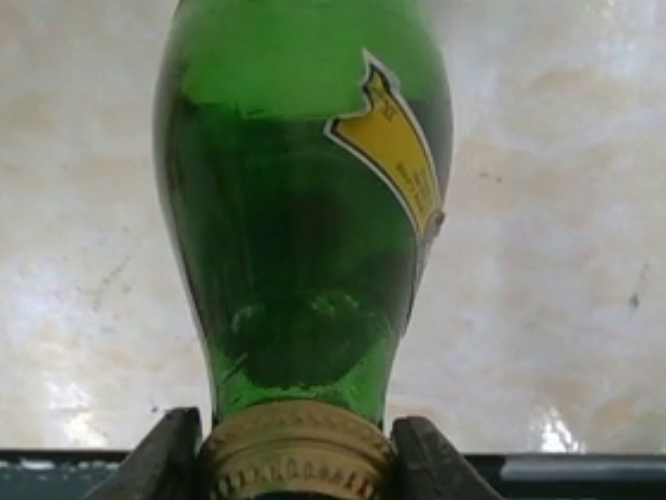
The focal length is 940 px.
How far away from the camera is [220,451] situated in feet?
0.413

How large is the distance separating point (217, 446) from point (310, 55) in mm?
81

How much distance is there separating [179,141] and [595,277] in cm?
20.7

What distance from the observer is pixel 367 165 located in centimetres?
16.6

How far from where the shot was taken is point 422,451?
12.4cm

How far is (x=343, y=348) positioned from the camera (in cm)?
14.3

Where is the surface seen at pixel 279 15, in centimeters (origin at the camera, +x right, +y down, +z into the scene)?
(-1.0, -4.5, 18.4)

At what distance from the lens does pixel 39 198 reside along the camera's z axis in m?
0.329

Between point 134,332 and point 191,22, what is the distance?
19.5 centimetres

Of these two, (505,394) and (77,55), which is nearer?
(77,55)

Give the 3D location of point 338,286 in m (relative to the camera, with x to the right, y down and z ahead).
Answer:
(0.001, 0.006, 0.150)

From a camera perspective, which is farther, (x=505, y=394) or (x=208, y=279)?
(x=505, y=394)

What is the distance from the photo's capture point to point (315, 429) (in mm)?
124

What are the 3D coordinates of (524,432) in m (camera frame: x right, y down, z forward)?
(0.080, 0.077, 0.389)

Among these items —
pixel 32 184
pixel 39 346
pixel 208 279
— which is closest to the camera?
pixel 208 279

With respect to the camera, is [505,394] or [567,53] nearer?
[567,53]

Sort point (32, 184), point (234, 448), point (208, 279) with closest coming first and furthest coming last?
1. point (234, 448)
2. point (208, 279)
3. point (32, 184)

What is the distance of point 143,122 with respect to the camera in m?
0.309

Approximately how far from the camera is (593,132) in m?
0.302

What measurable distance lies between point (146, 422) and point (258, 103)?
26.0 centimetres

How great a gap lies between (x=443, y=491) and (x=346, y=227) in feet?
0.197

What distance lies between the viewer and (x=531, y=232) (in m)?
0.326
